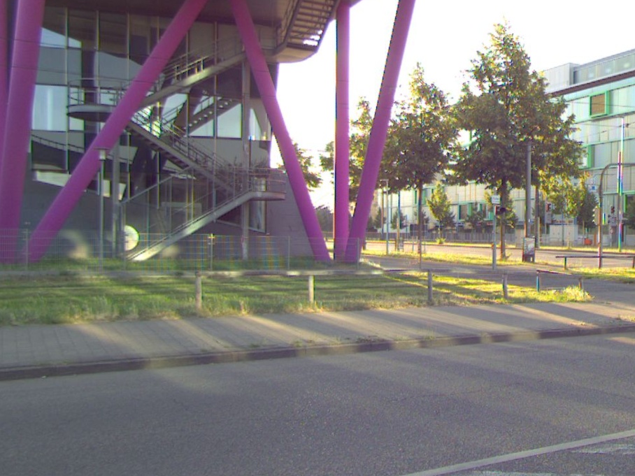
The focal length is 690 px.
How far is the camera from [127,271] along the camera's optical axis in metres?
23.2

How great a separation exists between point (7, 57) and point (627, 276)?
70.8ft

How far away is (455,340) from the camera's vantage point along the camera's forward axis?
10337mm

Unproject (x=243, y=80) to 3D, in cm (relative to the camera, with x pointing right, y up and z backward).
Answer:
(-331, 719, -3408)

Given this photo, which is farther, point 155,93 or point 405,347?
point 155,93

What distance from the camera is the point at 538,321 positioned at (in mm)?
11523

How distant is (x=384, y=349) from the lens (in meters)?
9.54

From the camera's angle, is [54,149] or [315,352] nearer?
[315,352]

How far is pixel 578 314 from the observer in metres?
12.6

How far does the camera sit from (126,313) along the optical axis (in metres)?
12.5

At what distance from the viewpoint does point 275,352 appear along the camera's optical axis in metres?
9.60

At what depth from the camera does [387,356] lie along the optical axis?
9123 millimetres

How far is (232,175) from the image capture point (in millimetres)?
32540

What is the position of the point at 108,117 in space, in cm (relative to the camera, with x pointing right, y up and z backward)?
(-810, 463, -3002)

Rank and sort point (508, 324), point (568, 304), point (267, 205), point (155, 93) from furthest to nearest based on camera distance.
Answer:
1. point (267, 205)
2. point (155, 93)
3. point (568, 304)
4. point (508, 324)

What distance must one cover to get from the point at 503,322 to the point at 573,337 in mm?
1541

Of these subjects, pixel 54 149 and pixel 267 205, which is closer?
pixel 54 149

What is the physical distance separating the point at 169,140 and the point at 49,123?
35.4 ft

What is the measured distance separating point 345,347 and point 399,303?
4.10 meters

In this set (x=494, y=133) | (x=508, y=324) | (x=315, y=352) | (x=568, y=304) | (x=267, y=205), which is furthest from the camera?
(x=267, y=205)

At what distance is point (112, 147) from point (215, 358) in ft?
80.5

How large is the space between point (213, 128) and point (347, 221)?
384 inches

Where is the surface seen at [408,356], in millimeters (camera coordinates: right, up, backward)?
(1208, -1501, -9037)
